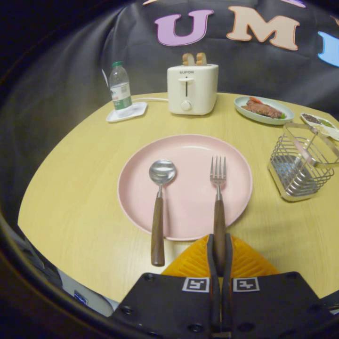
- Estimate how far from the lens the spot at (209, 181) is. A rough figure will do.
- Around 236mm
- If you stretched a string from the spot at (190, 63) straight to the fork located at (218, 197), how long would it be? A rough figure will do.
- Around 437mm
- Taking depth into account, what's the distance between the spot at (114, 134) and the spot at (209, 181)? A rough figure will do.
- Around 307mm
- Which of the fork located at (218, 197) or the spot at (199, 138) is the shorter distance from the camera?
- The fork located at (218, 197)
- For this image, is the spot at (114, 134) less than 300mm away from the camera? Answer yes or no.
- No
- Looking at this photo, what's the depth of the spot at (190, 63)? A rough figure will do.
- Around 355mm
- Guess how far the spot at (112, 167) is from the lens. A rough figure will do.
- Around 306mm
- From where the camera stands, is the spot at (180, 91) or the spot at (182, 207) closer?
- The spot at (182, 207)
